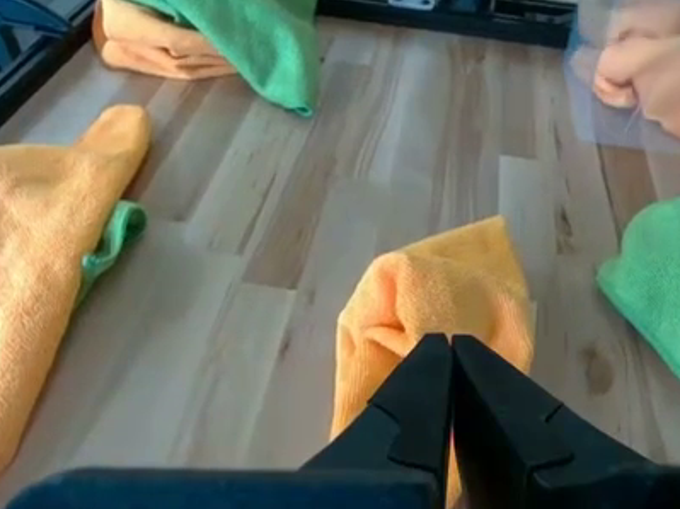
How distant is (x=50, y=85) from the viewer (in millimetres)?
524

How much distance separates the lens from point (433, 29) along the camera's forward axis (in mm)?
607

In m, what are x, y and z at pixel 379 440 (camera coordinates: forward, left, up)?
(0.063, -0.005, -0.022)

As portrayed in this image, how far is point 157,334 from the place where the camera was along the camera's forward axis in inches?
13.78

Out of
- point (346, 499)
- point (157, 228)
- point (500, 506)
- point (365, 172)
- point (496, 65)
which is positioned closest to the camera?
point (346, 499)

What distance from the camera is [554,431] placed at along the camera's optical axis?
0.063 m

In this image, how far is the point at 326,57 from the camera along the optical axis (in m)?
0.567

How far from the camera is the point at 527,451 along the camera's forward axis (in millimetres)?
60

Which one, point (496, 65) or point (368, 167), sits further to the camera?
point (496, 65)

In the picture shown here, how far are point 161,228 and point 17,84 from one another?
215 mm

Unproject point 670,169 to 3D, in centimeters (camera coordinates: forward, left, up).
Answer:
(45.5, -29.0, 7.5)

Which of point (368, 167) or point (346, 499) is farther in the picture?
point (368, 167)

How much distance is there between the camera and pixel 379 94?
1.723 feet

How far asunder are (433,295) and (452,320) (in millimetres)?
17

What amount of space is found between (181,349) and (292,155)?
19.2 cm

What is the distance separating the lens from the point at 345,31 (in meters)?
0.603

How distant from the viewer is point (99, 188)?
1.266ft

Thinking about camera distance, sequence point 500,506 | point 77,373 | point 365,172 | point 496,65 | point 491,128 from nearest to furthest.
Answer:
point 500,506, point 77,373, point 365,172, point 491,128, point 496,65

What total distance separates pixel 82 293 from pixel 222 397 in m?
0.109

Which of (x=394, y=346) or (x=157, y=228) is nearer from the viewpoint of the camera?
(x=394, y=346)

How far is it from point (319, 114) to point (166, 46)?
14.9 cm

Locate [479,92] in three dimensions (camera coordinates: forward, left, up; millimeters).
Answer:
(530, -137, 158)

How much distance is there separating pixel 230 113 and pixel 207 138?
0.040 meters
